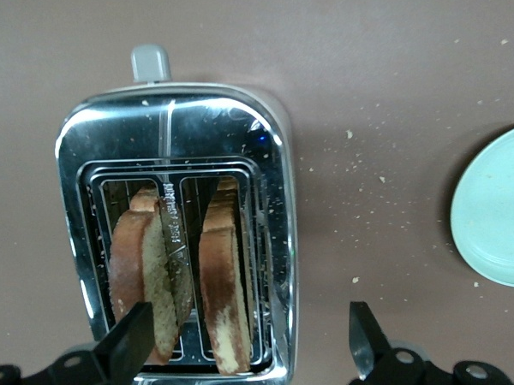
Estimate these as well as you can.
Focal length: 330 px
Compared with panning left, does panning the camera right carry more or less chance of the pale green plate at x=506, y=206 blocking the middle of the view? -> more
Were the photo reflected across its horizontal midline, where would the toaster at x=168, y=116 end up, right or left? -> left
In a selfie-style mirrored version of this photo, is the pale green plate at x=506, y=206 on the left side? -> yes
If a spotlight crossed the photo starting at the left edge, would it light the toaster at x=168, y=116 after or before lighting the centre? -> before
